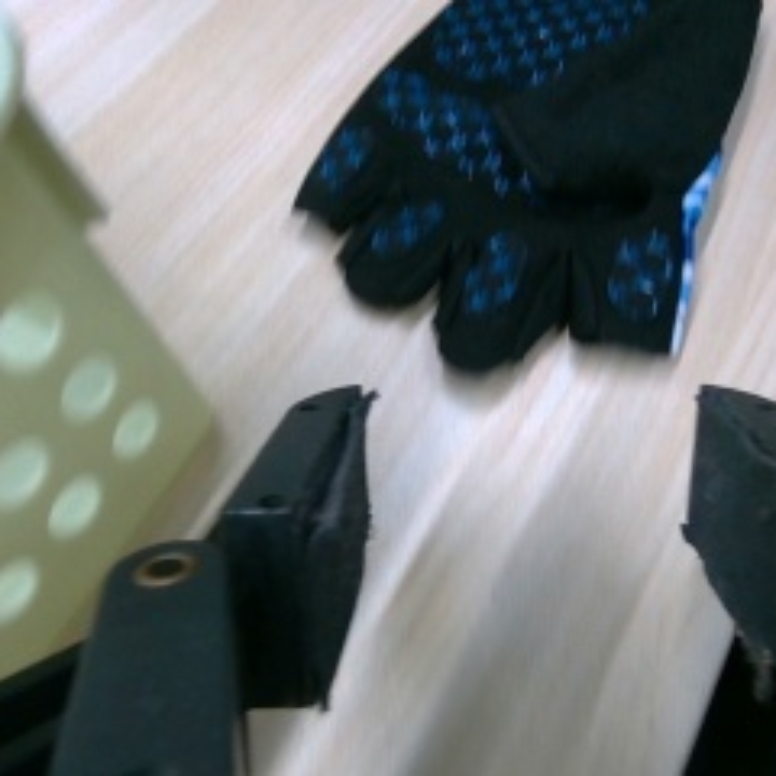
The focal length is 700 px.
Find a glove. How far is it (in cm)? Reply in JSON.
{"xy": [518, 150], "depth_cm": 15.1}
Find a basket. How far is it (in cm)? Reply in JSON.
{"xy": [1, 412], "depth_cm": 8.8}
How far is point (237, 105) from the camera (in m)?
0.18
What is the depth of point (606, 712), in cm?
11.4
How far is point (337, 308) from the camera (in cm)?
15.3
